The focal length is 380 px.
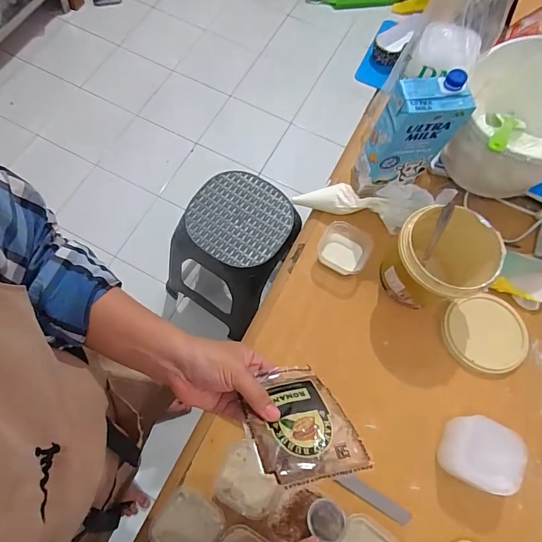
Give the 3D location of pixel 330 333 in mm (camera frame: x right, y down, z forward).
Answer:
(90, 100, 616)

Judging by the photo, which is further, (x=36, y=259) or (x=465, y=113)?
(x=465, y=113)

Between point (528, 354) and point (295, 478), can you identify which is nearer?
point (295, 478)

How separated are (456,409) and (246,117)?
1567 millimetres

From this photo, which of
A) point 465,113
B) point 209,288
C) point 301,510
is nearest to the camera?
point 301,510

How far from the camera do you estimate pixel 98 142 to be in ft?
5.126

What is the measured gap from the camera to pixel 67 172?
1.483m

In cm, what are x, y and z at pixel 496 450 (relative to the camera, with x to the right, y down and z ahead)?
(28.4, 23.1, 52.6)

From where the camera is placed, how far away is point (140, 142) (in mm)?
1579

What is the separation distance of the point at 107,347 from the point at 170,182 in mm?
1260

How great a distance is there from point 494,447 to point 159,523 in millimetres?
435

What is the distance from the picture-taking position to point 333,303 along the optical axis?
0.635 meters

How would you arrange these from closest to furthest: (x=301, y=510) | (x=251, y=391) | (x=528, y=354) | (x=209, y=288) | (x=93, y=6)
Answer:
(x=251, y=391)
(x=301, y=510)
(x=528, y=354)
(x=209, y=288)
(x=93, y=6)

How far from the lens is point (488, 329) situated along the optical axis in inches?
24.63

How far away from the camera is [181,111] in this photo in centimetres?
179.5

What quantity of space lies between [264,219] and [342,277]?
406 millimetres

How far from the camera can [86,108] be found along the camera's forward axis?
5.323 feet

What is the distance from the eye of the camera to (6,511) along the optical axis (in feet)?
0.598

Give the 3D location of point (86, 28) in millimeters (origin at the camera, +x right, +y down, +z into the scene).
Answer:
(-892, -1171, 1767)

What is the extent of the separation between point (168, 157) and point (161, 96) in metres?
0.453

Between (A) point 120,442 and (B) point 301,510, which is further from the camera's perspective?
(B) point 301,510

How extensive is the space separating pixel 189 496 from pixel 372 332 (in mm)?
358

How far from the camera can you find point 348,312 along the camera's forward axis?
2.076ft
